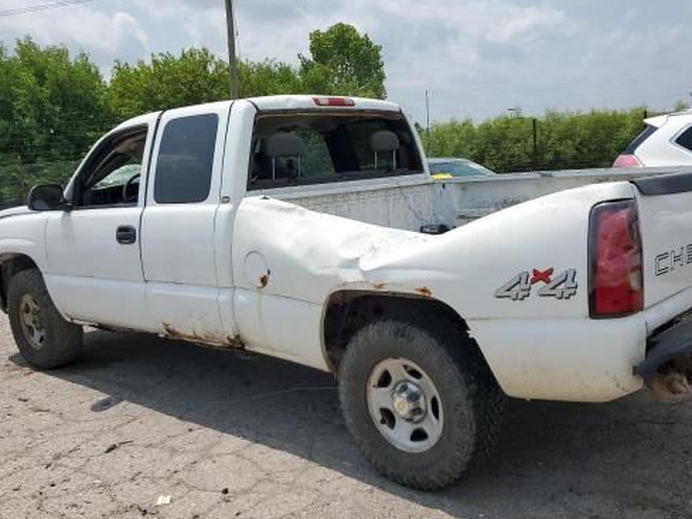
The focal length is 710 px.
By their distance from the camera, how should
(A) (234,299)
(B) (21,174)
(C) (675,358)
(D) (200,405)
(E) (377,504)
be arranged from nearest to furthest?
(C) (675,358), (E) (377,504), (A) (234,299), (D) (200,405), (B) (21,174)

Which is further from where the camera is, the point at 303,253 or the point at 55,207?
the point at 55,207

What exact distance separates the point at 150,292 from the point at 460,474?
2.41m

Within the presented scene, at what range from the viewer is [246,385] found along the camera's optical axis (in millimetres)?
5163

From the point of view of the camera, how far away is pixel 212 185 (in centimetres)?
418

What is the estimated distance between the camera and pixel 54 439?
173 inches

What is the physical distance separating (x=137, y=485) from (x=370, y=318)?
147cm

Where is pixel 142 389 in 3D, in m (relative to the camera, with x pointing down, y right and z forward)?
(0.95, -1.48, 5.26)

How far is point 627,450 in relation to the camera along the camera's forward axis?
3.63 meters

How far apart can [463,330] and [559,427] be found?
1232 millimetres

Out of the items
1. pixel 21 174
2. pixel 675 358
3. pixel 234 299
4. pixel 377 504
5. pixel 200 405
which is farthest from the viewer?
pixel 21 174

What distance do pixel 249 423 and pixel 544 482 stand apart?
188cm

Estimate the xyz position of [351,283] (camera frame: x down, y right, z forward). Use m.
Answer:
(0.12, 0.03, 3.39)

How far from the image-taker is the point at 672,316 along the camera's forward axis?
113 inches

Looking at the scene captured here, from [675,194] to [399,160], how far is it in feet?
8.66

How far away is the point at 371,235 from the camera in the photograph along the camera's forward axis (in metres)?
3.46

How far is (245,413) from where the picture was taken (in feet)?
15.1

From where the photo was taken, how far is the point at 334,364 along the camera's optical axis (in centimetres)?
372

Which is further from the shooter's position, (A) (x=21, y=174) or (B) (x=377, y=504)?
(A) (x=21, y=174)

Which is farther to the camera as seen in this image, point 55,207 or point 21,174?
point 21,174

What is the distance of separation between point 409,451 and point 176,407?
2061 mm

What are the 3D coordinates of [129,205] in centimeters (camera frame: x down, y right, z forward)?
(-35, -143, 482)

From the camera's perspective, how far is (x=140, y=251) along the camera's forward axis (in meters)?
4.63
